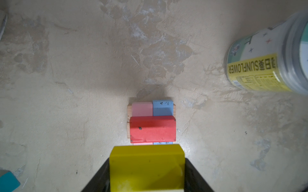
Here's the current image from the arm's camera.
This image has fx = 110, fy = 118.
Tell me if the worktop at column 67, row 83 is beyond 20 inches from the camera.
No.

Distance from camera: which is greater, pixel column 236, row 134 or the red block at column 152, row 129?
Pixel column 236, row 134.

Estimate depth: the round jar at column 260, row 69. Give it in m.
0.127 meters.

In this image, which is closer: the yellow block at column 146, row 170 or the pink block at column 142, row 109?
The yellow block.

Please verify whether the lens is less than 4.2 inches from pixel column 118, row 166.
Yes.

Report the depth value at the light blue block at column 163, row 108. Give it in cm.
15.1 centimeters.

